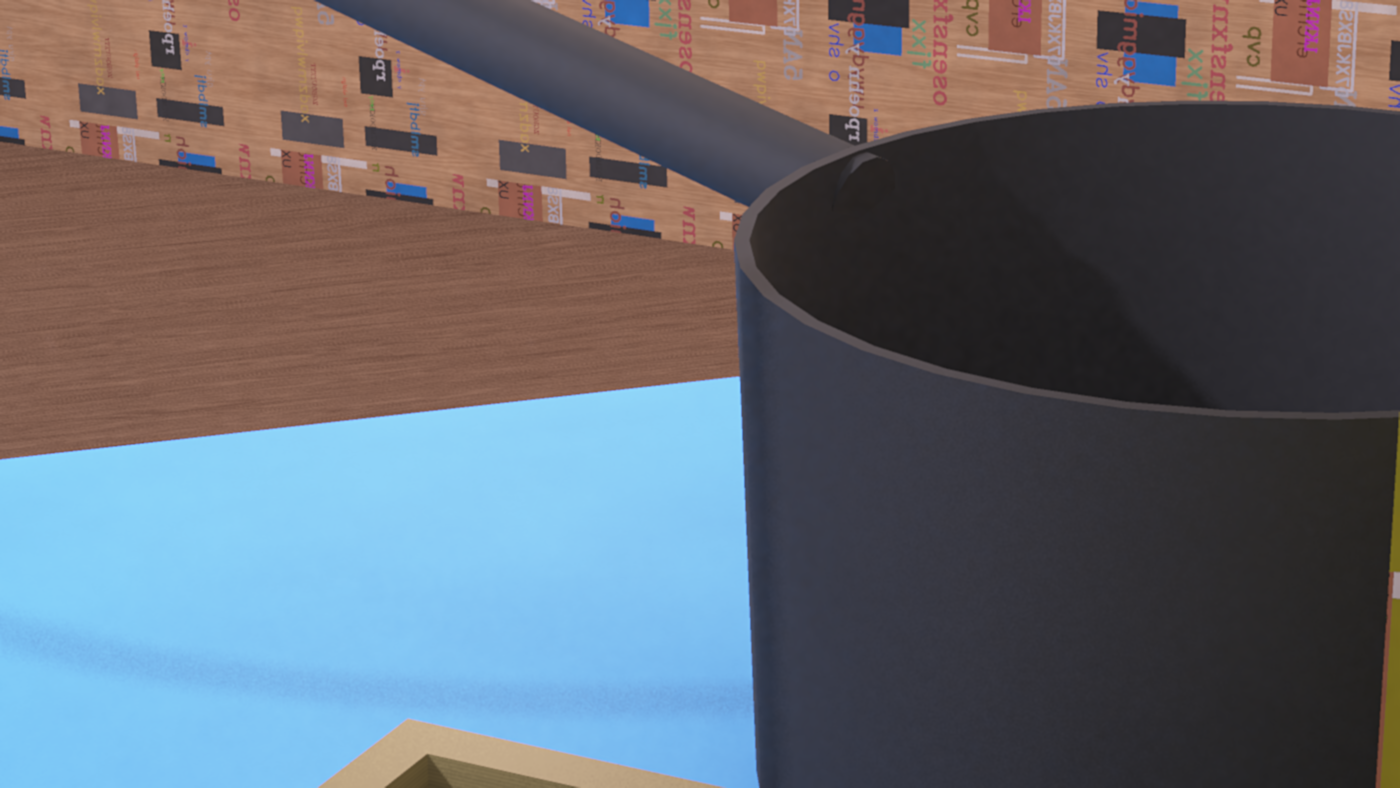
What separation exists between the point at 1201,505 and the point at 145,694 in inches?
10.58

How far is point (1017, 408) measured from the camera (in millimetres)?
530

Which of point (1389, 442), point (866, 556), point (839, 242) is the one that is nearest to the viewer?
point (1389, 442)

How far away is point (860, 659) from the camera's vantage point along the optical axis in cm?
57.4

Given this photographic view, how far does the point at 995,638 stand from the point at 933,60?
8.668ft

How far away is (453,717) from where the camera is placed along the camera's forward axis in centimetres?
67.6

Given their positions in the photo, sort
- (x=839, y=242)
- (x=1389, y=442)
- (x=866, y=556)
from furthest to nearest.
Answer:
(x=839, y=242)
(x=866, y=556)
(x=1389, y=442)

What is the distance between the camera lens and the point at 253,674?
69.8 cm

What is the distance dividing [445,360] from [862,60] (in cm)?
53.8

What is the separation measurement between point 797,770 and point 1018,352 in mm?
143

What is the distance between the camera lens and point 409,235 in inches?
134.21

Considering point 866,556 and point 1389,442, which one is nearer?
point 1389,442

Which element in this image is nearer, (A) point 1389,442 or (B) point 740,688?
(A) point 1389,442

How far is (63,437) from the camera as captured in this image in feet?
9.36

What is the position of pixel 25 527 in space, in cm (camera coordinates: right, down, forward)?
(-16.7, 3.3, 78.1)

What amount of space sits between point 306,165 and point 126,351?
56.6cm

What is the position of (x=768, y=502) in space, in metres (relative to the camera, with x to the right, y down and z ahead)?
(0.013, 0.021, 0.595)

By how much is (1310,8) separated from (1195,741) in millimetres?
2496

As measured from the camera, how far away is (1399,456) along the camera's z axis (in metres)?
0.42

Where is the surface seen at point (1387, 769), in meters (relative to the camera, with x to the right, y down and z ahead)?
(0.096, 0.053, 0.441)

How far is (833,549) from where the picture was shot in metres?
0.57

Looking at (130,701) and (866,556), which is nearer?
(866,556)

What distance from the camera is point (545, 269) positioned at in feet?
10.79
